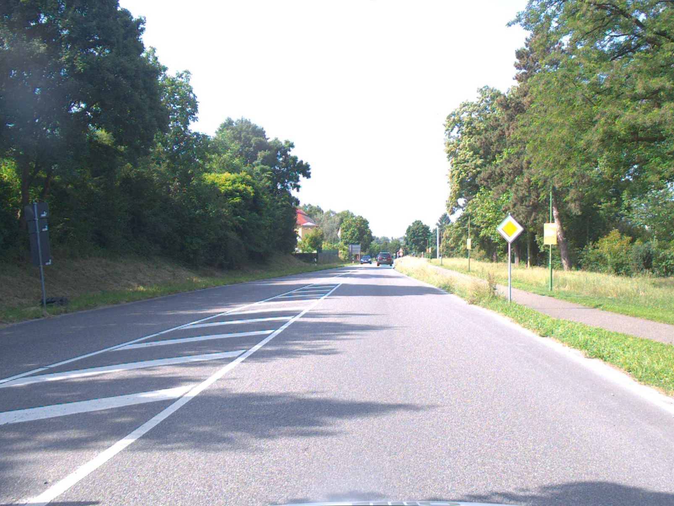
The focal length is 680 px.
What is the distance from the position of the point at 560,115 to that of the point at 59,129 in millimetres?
18805

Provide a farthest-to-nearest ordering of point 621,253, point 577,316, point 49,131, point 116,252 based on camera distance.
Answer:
point 621,253
point 116,252
point 49,131
point 577,316

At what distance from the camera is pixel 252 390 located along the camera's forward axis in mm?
7722

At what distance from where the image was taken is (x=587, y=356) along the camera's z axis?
10.7m

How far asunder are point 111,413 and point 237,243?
1669 inches

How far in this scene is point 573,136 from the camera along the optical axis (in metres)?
25.4

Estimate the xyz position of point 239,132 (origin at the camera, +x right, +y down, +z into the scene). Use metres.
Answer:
(-9.41, -11.05, 65.94)

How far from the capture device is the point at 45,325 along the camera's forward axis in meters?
16.3

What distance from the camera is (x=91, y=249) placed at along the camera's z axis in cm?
3223

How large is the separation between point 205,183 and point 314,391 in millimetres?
43645

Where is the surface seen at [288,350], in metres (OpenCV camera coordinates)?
(-0.78, 1.49, 11.01)

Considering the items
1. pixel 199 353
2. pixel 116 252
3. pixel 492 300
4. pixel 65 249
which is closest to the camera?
pixel 199 353

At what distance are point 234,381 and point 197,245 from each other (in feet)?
108

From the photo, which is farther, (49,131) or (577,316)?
(49,131)

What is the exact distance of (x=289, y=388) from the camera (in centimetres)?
786

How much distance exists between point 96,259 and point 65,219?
91.8 inches

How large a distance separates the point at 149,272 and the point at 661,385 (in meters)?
29.5

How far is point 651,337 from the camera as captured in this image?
41.9 feet

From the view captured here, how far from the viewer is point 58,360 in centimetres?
1026

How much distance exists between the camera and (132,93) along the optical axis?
24.8 m

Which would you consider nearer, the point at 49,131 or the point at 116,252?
the point at 49,131

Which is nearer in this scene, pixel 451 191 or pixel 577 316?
pixel 577 316

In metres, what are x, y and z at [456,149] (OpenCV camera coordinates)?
(12.86, -10.66, 72.86)
